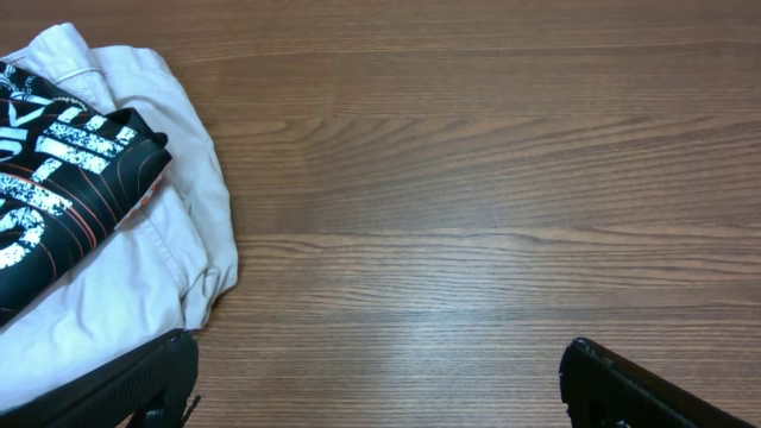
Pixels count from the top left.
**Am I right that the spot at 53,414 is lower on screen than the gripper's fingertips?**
Yes

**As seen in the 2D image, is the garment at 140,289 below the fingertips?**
No

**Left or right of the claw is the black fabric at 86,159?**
Left

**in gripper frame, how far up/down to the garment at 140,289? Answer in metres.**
Down 0.089 m

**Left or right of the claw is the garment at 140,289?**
Left

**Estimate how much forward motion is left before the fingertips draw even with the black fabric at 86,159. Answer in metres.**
~0.173 m

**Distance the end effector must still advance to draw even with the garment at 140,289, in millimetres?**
~142 mm

